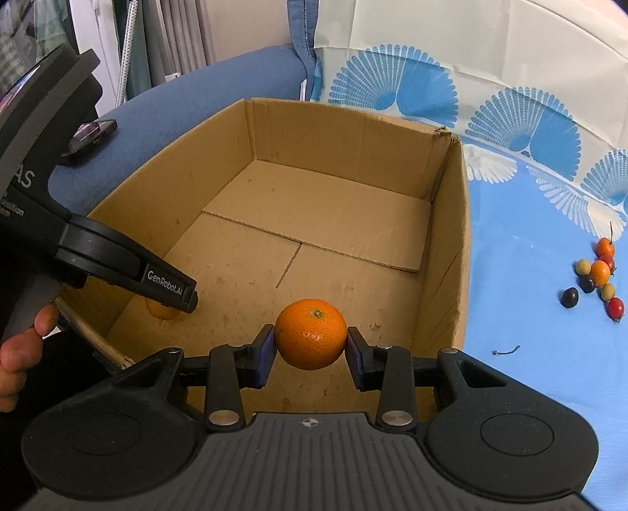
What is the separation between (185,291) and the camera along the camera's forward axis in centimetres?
14.5

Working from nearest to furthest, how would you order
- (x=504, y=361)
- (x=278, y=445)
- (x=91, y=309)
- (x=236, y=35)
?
(x=278, y=445), (x=91, y=309), (x=504, y=361), (x=236, y=35)

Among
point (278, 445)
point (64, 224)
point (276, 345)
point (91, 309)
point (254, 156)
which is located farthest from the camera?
point (254, 156)

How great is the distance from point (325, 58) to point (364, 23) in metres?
0.116

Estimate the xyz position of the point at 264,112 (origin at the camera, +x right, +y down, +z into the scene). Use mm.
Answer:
(-62, -199, 349)

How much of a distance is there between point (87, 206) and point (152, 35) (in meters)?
0.651

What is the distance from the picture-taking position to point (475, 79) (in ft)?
1.355

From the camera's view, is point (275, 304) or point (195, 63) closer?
point (275, 304)

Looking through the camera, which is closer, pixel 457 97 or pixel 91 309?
pixel 91 309

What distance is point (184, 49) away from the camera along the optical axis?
0.669 meters

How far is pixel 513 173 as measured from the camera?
435 mm

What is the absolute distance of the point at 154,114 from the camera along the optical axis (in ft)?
0.973

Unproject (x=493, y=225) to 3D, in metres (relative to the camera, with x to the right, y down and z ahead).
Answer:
(0.257, -0.054, 0.356)

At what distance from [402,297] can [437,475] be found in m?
0.231

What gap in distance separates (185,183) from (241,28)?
30.56 inches

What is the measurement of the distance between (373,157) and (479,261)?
0.184 m

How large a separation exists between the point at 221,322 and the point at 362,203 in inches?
8.37

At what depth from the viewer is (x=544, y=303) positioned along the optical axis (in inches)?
10.69

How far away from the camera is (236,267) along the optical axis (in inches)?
11.37

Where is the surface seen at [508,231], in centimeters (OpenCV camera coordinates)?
(27.8, -4.5, 34.7)

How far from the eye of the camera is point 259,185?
0.370 m

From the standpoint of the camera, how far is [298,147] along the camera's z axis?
37.3cm

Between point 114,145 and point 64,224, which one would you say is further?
point 114,145
